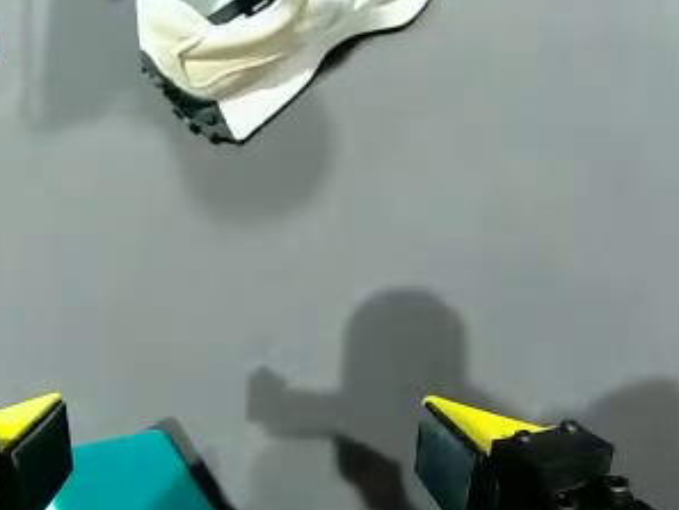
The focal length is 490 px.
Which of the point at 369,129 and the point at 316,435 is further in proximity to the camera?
the point at 369,129

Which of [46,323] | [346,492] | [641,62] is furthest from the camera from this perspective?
[641,62]

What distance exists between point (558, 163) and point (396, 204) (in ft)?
0.401

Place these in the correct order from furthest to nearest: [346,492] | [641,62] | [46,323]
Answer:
[641,62]
[46,323]
[346,492]

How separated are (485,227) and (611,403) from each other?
147 millimetres

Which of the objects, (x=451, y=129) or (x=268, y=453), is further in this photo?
(x=451, y=129)

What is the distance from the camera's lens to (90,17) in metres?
0.364

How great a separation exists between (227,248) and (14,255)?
17.5 cm

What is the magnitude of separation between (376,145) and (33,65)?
0.321 meters

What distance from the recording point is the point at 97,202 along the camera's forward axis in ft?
1.047

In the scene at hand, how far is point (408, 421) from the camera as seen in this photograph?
0.911 feet

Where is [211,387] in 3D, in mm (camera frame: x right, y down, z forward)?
(-78, 83, 286)

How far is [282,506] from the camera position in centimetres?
26.8

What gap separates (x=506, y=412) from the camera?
0.276 m

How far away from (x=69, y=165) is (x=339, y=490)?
0.303 meters

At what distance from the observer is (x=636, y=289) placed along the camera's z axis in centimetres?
28.9

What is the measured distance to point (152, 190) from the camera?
31.9 centimetres

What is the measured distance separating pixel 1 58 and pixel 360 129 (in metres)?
0.361

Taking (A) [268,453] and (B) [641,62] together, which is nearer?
(A) [268,453]

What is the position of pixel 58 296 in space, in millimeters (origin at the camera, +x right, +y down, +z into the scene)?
(-199, 32, 303)

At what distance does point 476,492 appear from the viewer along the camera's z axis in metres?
0.086

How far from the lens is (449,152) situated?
31.6 cm

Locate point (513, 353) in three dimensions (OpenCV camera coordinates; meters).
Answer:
(0.109, 0.061, 0.284)
